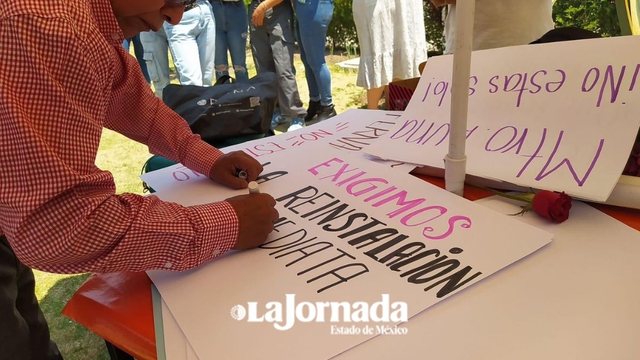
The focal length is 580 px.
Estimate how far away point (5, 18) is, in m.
0.836
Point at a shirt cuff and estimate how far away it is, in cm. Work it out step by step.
Location: (215, 229)
Opposite edges: (214, 257), (215, 202)
Size in the image = sqrt((215 - 214)**2 + (257 - 202)**2) = 55 px
Real size ~ 9.2 cm
Depth = focal length * real size / size in the image = 580 * 9.2 / 55 = 97.0 cm
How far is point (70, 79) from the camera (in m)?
0.886
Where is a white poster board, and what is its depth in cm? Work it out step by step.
Location: (336, 258)
Opposite edges: (167, 300), (548, 232)
Size in the image = sqrt((548 - 167)**2 + (300 - 232)**2) = 387 px
Real size ~ 63.2 cm
Depth = focal length * real size / size in the image = 580 * 63.2 / 387 = 94.7 cm
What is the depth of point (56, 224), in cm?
86.1
